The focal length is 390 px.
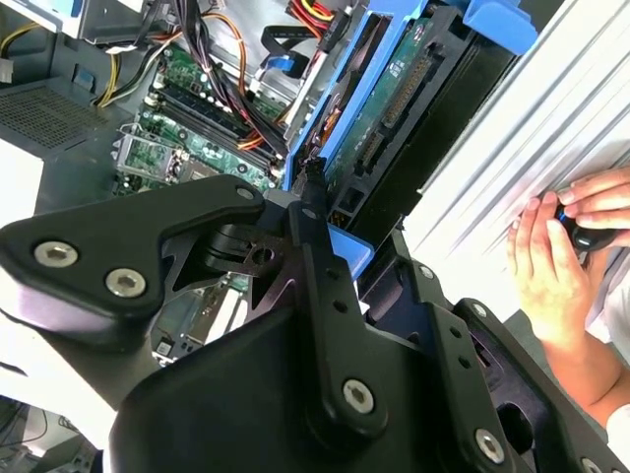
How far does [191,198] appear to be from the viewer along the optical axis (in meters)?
0.10

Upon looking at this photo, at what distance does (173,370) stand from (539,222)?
465mm

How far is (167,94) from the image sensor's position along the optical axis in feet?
1.29

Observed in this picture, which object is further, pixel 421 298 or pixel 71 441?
pixel 71 441

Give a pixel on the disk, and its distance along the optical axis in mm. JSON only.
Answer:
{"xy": [394, 108], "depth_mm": 116}

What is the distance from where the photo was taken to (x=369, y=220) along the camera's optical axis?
13.3cm

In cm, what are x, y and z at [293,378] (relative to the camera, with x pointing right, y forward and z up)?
(-0.3, 6.9, -2.5)

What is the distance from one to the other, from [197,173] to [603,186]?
1.436 ft

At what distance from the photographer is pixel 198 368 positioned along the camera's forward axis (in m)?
0.06

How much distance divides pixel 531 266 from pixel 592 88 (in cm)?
19.7

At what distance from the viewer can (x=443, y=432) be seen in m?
0.07

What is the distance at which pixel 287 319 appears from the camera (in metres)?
0.08

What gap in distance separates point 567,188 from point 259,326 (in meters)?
0.47

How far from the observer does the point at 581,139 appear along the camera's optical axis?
41.5 cm

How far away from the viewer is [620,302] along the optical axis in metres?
0.60

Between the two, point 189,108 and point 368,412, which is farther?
point 189,108

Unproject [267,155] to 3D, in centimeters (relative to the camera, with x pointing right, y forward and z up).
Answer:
(-5.0, 42.4, 8.6)

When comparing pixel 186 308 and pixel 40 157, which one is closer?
pixel 40 157
